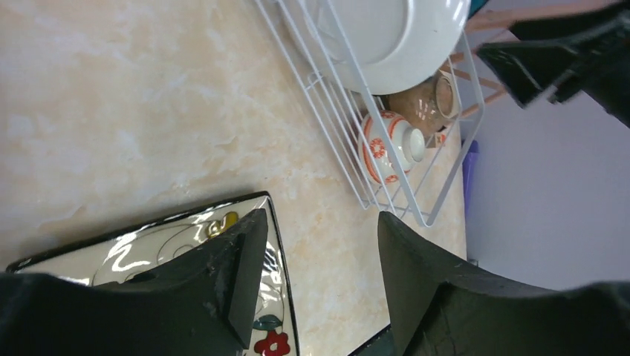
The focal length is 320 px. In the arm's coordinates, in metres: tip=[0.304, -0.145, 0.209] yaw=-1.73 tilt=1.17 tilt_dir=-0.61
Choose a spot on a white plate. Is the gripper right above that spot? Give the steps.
White plate: pixel (403, 33)
Spot straight below the gripper: (172, 215)
Offset right in the picture: about 0.144 m
Offset up in the picture: about 0.168 m
Picture right, in the arm's axes = (cos(yaw), sin(yaw)) = (cos(-1.73), sin(-1.73)) = (-0.159, -0.987)
Picture up, in the arm's axes = (-sin(yaw), cos(yaw)) = (0.987, -0.159)
Move = offset right * picture right + offset up * picture up = 0.144 * (-0.159, -0.987) + 0.168 * (0.987, -0.159) = (0.143, -0.169) m
Goal = tip + move = (0.304, -0.145) + (0.143, -0.169) = (0.447, -0.314) m
Length of the move = sqrt(0.143^2 + (-0.169)^2) = 0.221 m
Lined up (within 0.02 m)? 0.221 >= 0.02, so no
